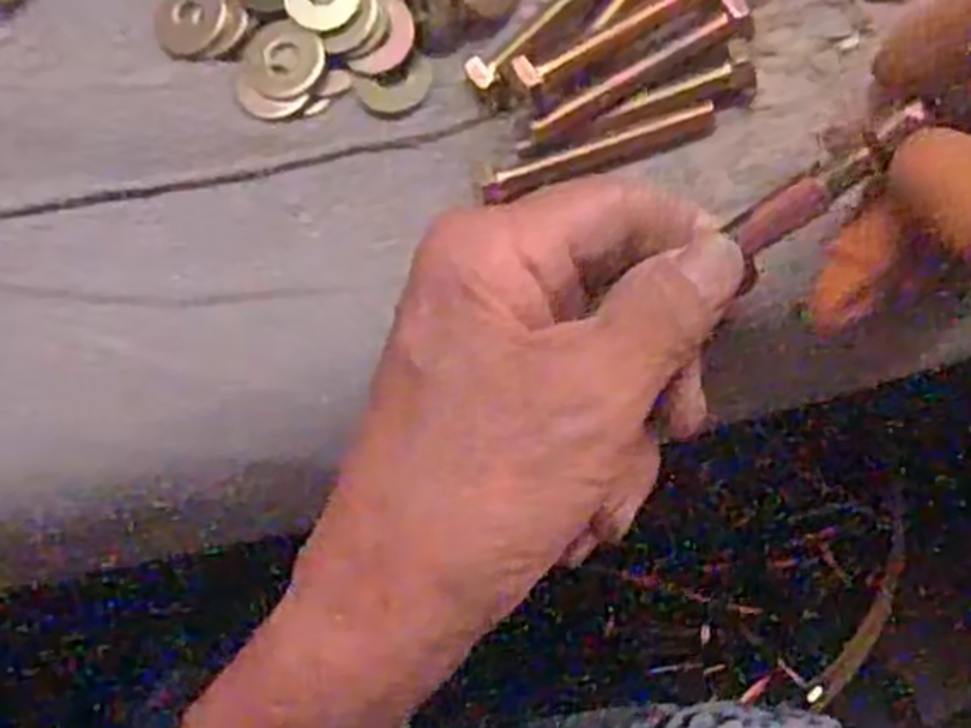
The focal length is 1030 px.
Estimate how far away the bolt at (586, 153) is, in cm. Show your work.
Edges: (481, 195), (716, 115)
Physical size ~ 6.3 cm
Apparent size = sqrt((716 - 481)**2 + (195 - 115)**2) = 248 px
Distance from the camera = focal length * physical size / apparent size = 1030 * 6.3 / 248 = 26.2 cm
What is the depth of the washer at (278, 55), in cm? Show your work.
Edges: (240, 61), (326, 61)
Physical size ~ 2.2 cm
Apparent size = 326 - 240 = 86 px
Distance from the camera = focal length * physical size / apparent size = 1030 * 2.2 / 86 = 26.3 cm
